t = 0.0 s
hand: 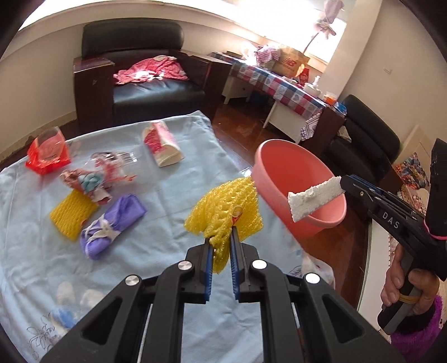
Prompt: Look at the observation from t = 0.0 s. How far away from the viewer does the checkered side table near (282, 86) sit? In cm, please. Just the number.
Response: 123

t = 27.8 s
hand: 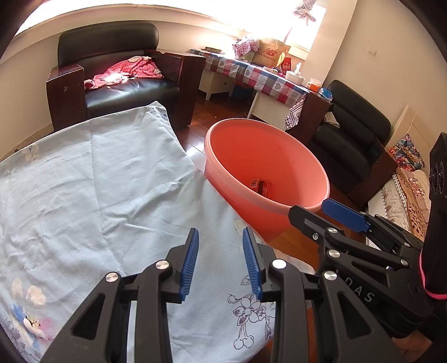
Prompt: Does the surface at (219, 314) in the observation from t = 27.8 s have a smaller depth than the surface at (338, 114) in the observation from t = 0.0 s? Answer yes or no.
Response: Yes.

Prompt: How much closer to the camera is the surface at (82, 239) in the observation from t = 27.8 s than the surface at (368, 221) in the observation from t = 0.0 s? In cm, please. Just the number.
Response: 102

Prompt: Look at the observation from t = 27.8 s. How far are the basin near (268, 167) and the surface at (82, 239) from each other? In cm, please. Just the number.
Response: 38

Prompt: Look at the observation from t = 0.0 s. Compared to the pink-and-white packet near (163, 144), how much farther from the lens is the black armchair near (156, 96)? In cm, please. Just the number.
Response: 49

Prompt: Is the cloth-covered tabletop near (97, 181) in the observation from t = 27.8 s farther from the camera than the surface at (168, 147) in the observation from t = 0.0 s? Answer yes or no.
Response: No.

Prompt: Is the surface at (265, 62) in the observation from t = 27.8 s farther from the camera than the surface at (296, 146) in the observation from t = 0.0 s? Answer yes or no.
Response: Yes.

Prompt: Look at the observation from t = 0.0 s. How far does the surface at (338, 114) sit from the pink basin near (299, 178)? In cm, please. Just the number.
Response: 105

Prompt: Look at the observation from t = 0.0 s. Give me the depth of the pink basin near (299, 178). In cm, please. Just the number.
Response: 42

